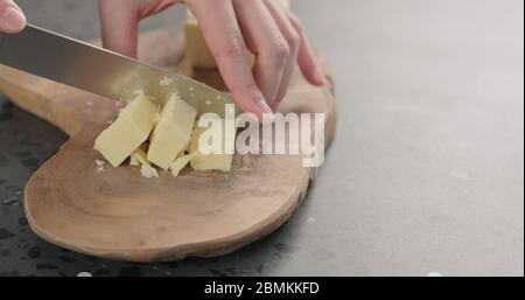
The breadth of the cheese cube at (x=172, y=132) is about 2.0 cm.
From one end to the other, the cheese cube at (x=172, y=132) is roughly 3.9 cm.
